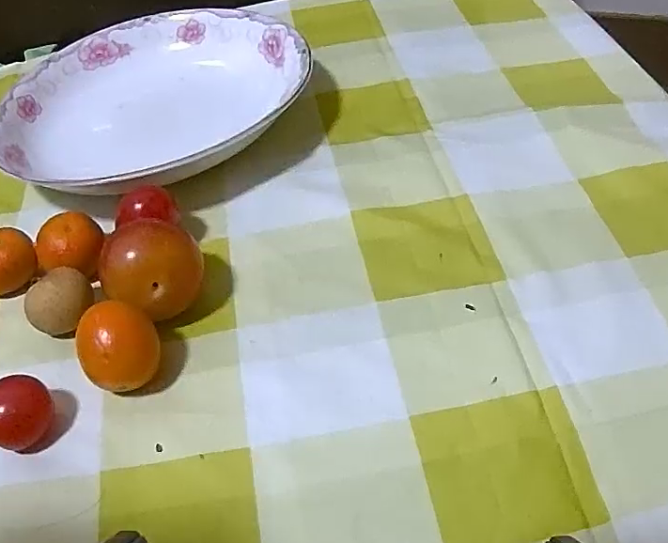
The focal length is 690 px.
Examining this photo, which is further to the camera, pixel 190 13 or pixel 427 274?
pixel 190 13

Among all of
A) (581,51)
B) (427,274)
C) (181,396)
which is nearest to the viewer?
(181,396)

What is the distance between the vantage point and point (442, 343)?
26.0 centimetres

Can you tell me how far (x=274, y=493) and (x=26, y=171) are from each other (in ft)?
0.728

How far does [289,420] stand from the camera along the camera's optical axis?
0.240 metres

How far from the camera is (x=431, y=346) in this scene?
0.259m

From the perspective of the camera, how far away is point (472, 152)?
344 mm

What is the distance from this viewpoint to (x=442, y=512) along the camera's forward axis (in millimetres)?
210

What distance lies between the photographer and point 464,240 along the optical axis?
30.0 cm

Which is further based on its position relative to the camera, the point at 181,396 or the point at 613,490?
the point at 181,396

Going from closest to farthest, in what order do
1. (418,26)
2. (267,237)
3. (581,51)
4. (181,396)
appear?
(181,396) < (267,237) < (581,51) < (418,26)

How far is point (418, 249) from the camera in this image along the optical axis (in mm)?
298

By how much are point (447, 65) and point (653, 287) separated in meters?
0.197

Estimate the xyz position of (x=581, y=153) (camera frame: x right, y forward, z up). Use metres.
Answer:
(0.123, 0.336, 0.062)

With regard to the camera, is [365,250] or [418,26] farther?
[418,26]

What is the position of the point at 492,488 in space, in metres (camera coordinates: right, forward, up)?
(0.051, 0.214, -0.069)

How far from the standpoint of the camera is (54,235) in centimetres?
29.0

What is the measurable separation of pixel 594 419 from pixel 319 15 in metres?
0.341

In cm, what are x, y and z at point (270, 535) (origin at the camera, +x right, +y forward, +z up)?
(-2.0, 20.9, -8.2)

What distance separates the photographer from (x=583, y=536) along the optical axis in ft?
0.649

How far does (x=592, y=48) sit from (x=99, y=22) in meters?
0.344

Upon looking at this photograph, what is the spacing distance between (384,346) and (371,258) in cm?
4.8

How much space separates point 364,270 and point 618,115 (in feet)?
0.588
